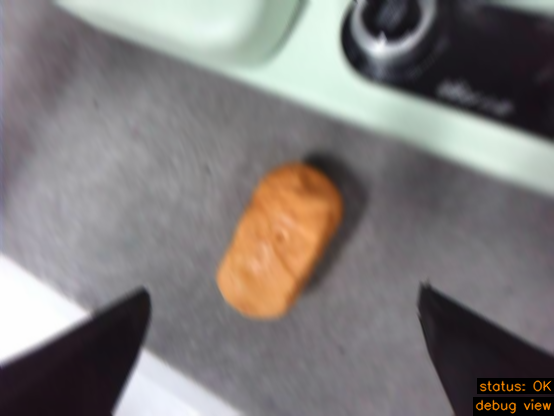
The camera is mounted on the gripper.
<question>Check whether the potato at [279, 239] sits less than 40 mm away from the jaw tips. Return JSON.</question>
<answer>{"estimate": false}</answer>
